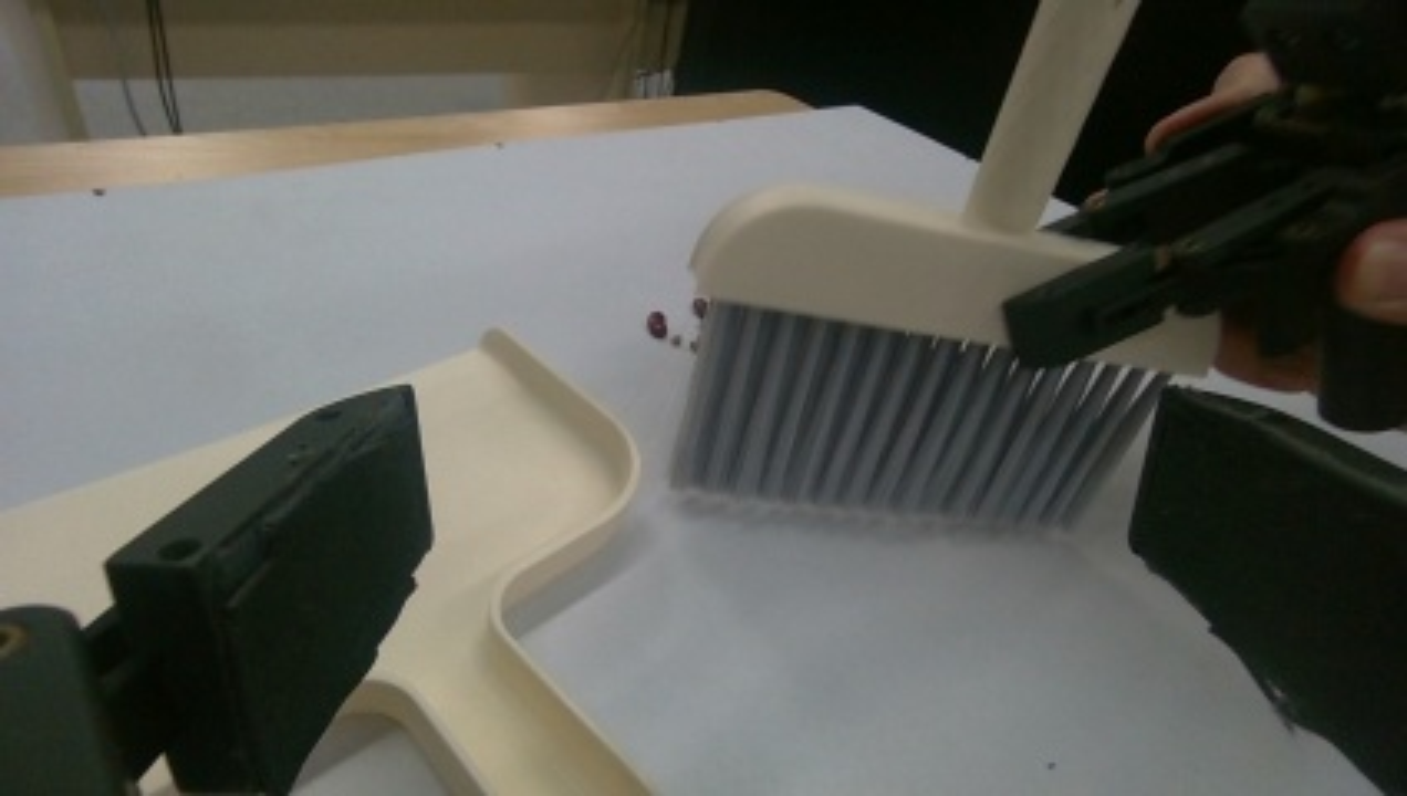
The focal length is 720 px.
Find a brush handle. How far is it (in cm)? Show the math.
Pixel: (1073, 54)
Edge pixels: (1007, 91), (1080, 124)
Apparent size = √((1080 − 1007)² + (124 − 91)²) = 80 px
Actual size ≈ 2.0 cm
Distance from the camera = focal length × actual size / apparent size = 720 × 2.0 / 80 = 18.0 cm
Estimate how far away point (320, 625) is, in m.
0.067
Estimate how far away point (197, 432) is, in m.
0.220
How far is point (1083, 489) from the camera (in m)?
0.244
